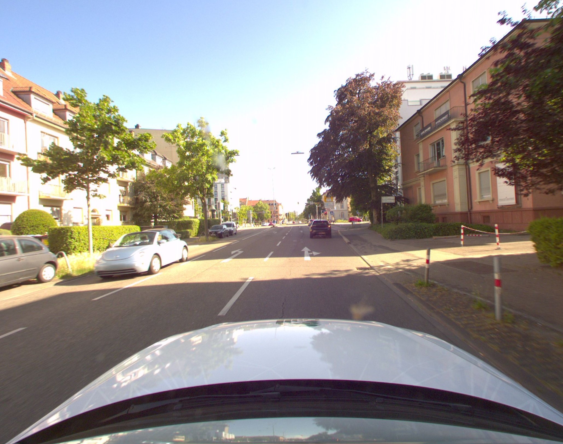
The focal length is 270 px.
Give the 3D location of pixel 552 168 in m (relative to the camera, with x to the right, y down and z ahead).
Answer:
(6.72, -1.31, 6.23)

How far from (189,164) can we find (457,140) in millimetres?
21477

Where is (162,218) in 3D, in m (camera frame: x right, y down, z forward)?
(-16.32, -0.42, 37.41)

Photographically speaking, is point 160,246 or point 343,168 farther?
point 343,168

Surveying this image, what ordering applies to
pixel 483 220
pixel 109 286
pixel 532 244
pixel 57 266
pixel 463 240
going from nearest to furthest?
1. pixel 532 244
2. pixel 109 286
3. pixel 57 266
4. pixel 463 240
5. pixel 483 220

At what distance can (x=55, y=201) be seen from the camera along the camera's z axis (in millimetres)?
23409

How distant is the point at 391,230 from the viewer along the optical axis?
1680 cm

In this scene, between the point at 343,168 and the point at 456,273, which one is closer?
the point at 456,273

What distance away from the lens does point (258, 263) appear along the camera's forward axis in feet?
31.5

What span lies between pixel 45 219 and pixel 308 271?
68.8 ft

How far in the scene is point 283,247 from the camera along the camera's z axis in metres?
15.2

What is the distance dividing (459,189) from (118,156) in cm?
2131

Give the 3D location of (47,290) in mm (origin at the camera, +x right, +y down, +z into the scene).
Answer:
(-6553, 1900, 7835)

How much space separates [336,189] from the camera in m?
32.0

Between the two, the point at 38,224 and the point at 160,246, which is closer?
the point at 160,246

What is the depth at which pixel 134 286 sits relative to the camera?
7.13m

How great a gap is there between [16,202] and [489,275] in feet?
91.9

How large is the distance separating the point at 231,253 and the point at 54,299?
751cm

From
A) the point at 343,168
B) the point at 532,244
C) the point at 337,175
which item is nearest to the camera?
the point at 532,244

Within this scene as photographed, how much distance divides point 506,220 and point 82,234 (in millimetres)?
25148

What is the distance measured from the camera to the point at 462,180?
18.9 meters

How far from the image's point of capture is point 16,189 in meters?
19.5

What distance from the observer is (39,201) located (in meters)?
21.9
